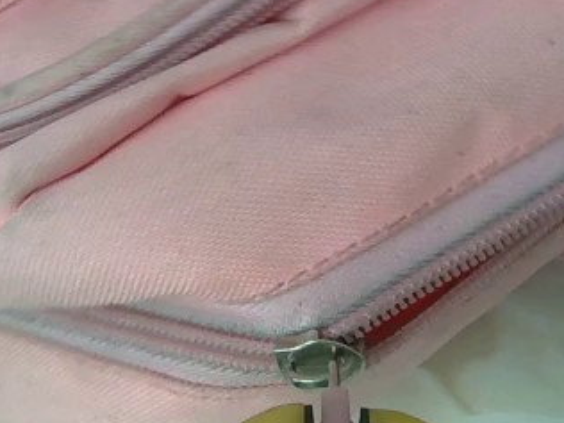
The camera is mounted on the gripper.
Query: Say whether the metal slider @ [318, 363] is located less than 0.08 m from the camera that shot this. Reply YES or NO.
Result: NO
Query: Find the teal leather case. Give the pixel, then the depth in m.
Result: The camera can't see the teal leather case from here.
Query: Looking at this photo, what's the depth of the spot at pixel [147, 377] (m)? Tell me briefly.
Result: The distance between the lens and the spot at pixel [147, 377] is 0.129 m.
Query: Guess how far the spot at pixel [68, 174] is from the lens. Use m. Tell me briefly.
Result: The spot at pixel [68, 174] appears at a camera distance of 0.125 m.
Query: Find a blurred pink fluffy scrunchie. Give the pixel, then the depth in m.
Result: I can't answer that: there isn't a blurred pink fluffy scrunchie in the photo.
